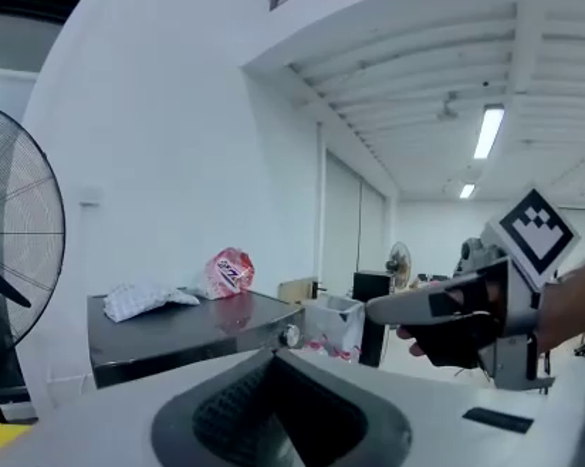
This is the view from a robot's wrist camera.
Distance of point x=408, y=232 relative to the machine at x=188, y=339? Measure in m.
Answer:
approx. 5.58 metres
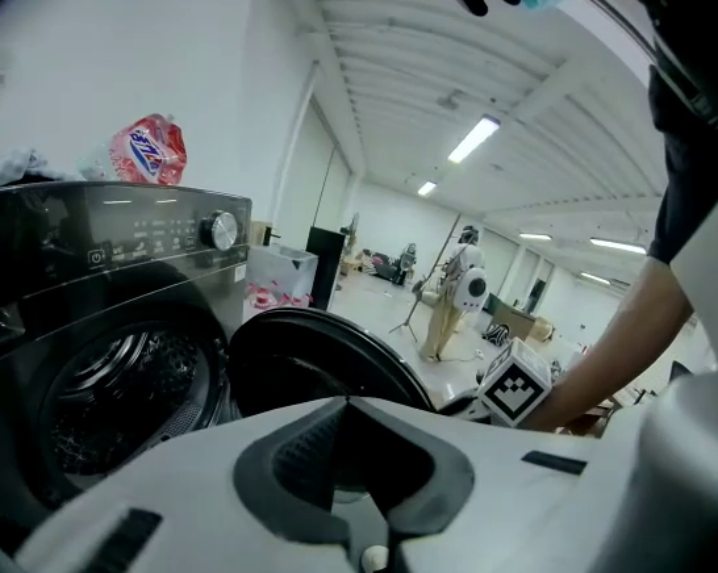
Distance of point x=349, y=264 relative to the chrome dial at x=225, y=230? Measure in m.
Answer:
approx. 4.34 metres
